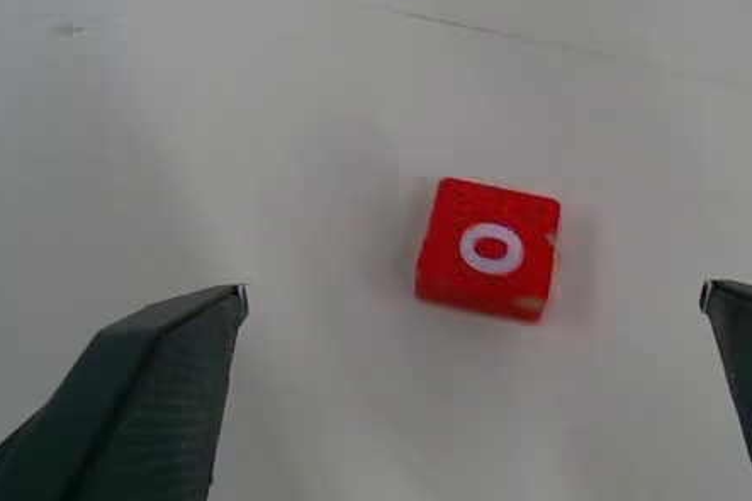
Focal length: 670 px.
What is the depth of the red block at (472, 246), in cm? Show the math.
Physical size: about 3.3 cm
Endpoints: (426, 237), (554, 263)
Apparent size = sqrt((554 - 426)^2 + (263 - 237)^2) = 131 px
Distance from the camera = focal length * physical size / apparent size = 670 * 3.3 / 131 = 16.9 cm
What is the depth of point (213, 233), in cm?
18.4
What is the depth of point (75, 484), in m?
0.057
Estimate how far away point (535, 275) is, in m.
0.167
